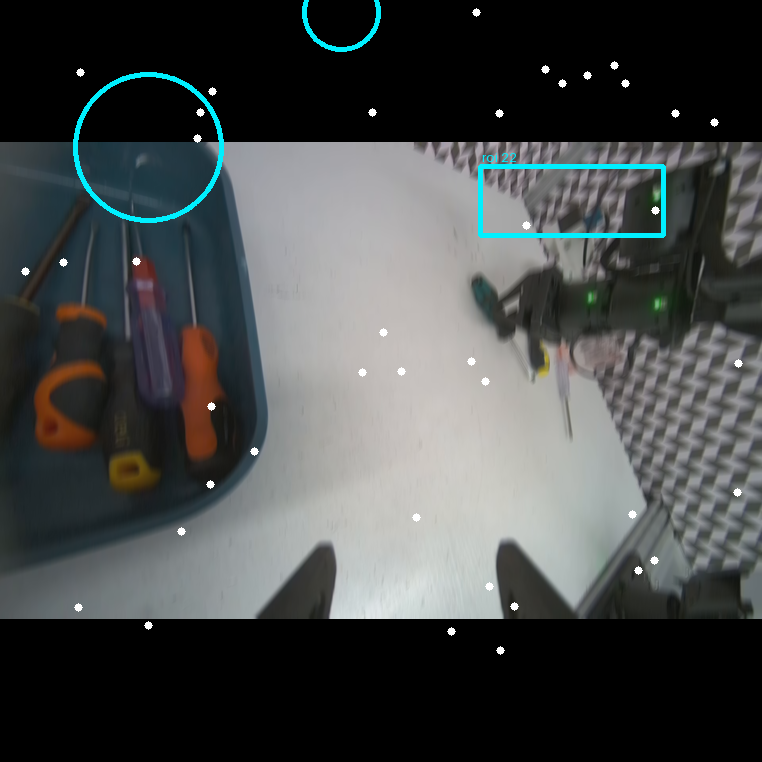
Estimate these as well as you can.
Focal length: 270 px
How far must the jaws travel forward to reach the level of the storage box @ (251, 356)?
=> 9.8 cm.
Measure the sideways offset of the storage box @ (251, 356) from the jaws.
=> Left: 9.4 cm.
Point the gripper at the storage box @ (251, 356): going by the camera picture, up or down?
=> Up.
